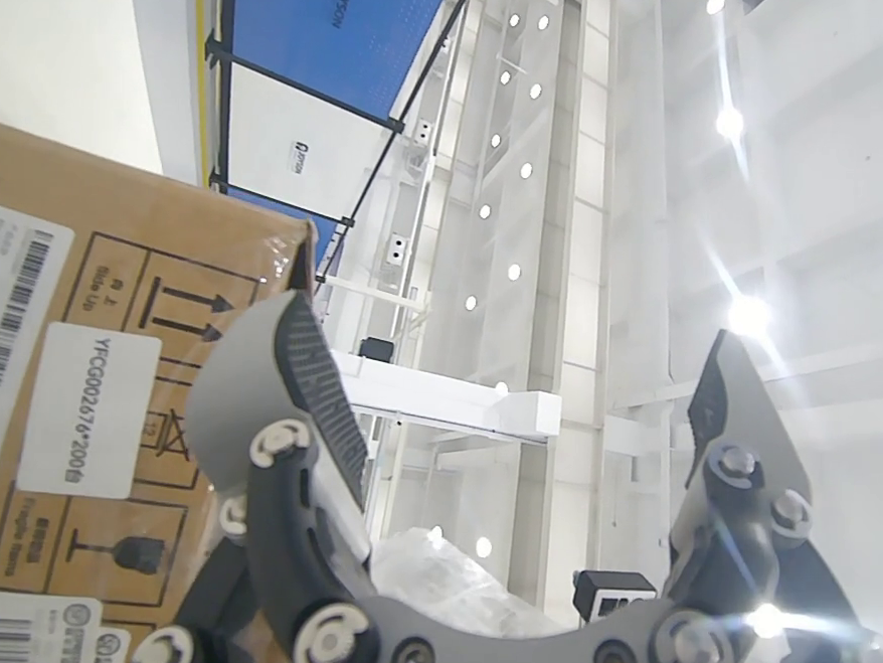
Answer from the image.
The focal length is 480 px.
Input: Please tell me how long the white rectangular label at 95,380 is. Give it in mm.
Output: That's around 42 millimetres.
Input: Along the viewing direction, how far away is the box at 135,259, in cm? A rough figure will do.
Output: Close to 13 centimetres.
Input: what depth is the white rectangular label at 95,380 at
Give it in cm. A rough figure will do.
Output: The white rectangular label at 95,380 sits about 12 centimetres away.
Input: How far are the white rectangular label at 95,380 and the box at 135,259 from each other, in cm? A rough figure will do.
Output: My estimate is 4 centimetres.
